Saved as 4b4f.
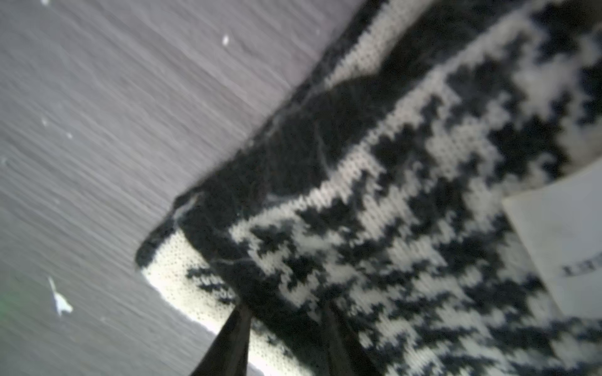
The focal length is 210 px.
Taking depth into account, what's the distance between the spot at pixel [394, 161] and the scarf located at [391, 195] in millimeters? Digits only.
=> 11
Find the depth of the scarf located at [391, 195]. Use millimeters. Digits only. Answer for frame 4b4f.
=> 74
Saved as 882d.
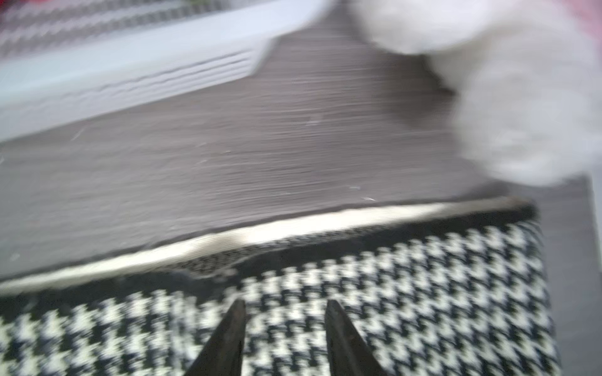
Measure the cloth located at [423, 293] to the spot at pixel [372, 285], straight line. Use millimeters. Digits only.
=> 52
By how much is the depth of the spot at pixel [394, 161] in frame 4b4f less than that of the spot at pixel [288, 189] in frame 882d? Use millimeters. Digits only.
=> 123
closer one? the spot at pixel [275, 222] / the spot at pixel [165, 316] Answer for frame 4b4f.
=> spot at pixel [275, 222]
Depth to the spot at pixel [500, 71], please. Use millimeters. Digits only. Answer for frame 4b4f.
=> 64
